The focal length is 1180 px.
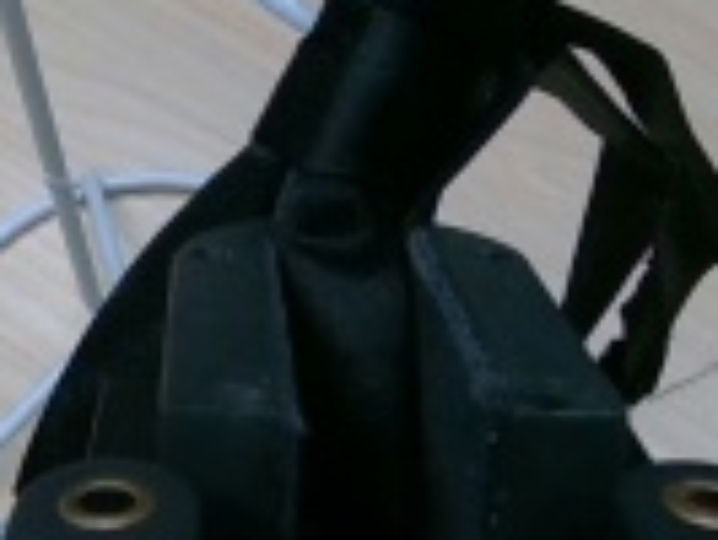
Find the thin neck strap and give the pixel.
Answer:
[655, 213]

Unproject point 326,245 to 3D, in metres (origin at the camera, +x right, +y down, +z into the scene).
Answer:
(-0.003, -0.002, 0.096)

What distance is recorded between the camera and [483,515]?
0.076 m

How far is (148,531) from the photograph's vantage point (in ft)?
0.218

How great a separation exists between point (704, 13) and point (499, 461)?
39.0 centimetres

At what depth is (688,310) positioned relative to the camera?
1.200 ft

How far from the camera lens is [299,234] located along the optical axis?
0.096 meters

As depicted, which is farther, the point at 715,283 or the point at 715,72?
the point at 715,72

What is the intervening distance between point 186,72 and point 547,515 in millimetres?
356

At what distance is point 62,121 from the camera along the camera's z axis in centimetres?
40.0

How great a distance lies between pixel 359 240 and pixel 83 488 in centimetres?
3.5

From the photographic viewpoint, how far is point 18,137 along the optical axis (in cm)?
39.6

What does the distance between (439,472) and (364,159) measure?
0.089 feet

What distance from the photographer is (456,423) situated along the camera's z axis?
0.269ft

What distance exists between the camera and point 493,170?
1.287 ft

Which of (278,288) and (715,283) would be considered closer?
(278,288)

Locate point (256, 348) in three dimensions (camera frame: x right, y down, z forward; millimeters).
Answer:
(-7, 5, 81)
